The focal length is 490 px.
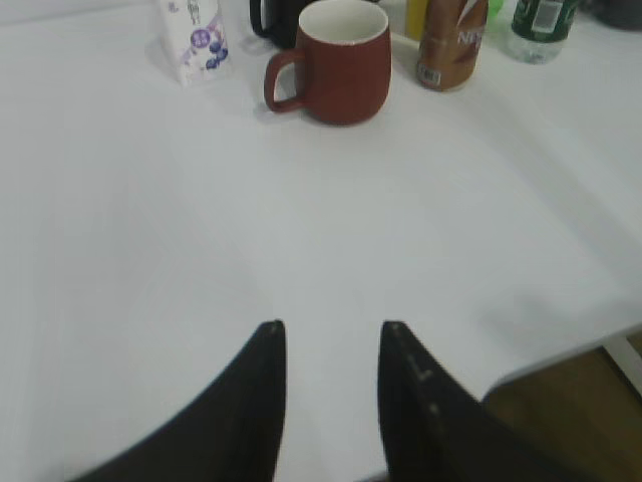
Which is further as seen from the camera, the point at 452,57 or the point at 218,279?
the point at 452,57

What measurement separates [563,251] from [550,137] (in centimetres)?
13.1

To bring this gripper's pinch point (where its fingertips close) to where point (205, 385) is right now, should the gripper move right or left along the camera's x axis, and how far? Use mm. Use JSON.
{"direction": "left", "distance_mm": 72}

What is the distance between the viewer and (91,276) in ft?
1.143

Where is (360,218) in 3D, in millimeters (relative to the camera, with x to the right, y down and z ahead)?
(30, -4, 382)

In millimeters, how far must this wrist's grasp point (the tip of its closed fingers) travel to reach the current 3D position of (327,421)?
181

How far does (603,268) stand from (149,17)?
54.2 cm

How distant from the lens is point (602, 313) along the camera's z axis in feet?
1.070

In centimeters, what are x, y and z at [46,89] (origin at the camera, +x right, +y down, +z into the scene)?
(-27.3, -13.3, 49.5)

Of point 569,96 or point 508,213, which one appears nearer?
point 508,213

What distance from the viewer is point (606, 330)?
31.8 centimetres

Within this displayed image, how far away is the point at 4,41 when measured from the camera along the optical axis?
1.819ft

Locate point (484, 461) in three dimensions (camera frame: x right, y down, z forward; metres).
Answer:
(0.021, 0.031, 0.065)

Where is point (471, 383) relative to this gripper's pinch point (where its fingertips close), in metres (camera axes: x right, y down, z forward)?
(0.088, 0.063, 0.176)

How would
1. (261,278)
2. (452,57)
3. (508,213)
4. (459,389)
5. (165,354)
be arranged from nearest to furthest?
(459,389) → (165,354) → (261,278) → (508,213) → (452,57)

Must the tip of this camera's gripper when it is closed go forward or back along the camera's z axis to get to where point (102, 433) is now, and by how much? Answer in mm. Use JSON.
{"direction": "forward", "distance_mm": 159}

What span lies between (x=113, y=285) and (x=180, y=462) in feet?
1.005

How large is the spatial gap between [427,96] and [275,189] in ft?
0.619

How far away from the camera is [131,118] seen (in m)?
0.465

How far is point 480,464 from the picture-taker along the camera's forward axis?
0.064 m

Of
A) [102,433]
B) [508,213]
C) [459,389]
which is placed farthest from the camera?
[508,213]

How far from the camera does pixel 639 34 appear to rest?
1.824 feet

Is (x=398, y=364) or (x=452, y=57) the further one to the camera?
(x=452, y=57)

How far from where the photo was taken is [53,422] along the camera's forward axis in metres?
0.283

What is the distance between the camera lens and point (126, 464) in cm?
6.4

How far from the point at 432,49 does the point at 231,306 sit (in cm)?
30.2

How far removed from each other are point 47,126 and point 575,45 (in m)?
0.543
